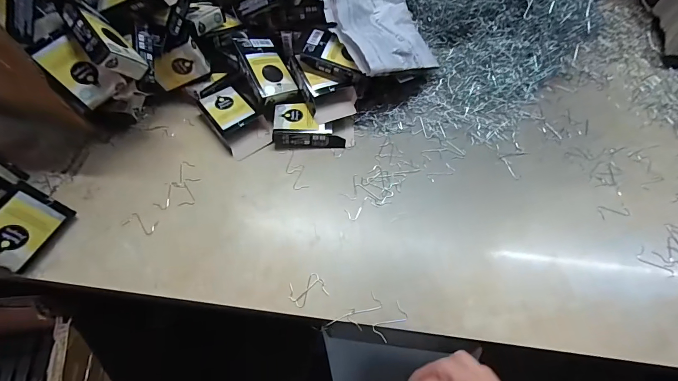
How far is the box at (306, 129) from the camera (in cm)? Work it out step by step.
Endpoints: (272, 125), (353, 125)
Physical span ≈ 10.1 cm
Span in the image = 353 - 272 = 81 px
Focal length ≈ 340 px
Depth = focal length * physical span / span in the image = 340 * 10.1 / 81 = 42.4 cm
